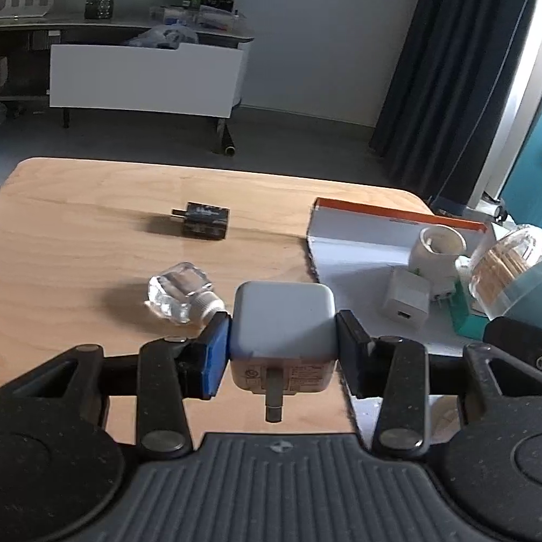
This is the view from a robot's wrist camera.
1. Quick one: the white charger or the wooden desk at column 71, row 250, which is farther out from the camera? Reply in plain English.
I think the wooden desk.
2. What does the black adapter measure across? Reply in plain English.
3.4 cm or so.
3. How far away does the black adapter sit from the point where this was shot? Reply in plain English.
Maybe 38.6 cm.
